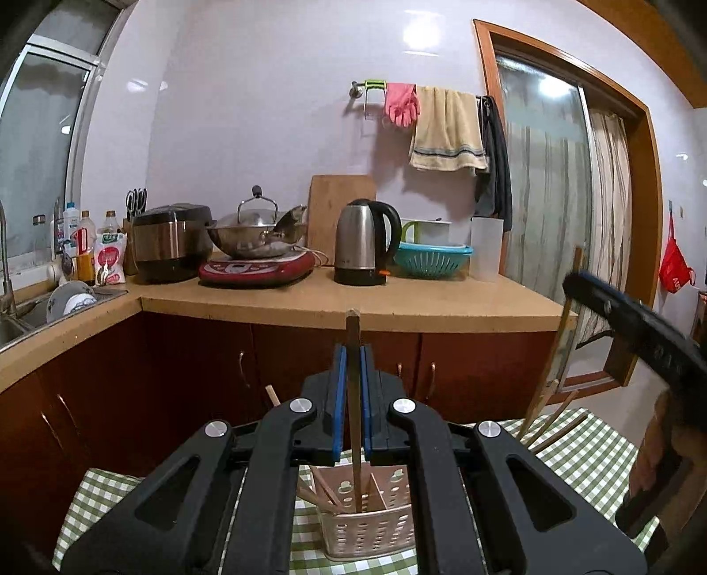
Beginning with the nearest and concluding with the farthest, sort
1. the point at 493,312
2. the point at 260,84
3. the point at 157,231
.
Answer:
the point at 493,312, the point at 157,231, the point at 260,84

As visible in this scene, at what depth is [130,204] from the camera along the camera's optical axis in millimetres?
723

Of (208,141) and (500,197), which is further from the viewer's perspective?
(208,141)

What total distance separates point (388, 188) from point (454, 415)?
82.9cm

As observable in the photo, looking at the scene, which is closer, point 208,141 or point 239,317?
point 239,317

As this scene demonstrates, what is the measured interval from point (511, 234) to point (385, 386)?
1.47 m

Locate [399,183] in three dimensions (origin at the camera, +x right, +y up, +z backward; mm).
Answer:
(179, 399, -1009)

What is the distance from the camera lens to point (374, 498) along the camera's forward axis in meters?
0.22

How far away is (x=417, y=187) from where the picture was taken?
1007mm

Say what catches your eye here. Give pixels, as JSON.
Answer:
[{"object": "perforated caddy", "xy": [366, 526]}, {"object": "darker chopstick", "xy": [353, 424]}, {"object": "green-check tabletop", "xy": [587, 450]}]

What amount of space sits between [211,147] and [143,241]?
24.30 inches

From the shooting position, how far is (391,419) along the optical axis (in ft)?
0.24

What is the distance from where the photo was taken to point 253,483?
1.77 inches

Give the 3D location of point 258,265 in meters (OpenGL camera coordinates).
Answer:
(-0.249, 0.054, -0.685)

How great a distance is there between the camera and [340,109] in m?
0.95

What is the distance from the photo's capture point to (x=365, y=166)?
100.0 cm

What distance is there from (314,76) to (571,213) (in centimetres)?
156.1

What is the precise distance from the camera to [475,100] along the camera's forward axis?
32.43 inches
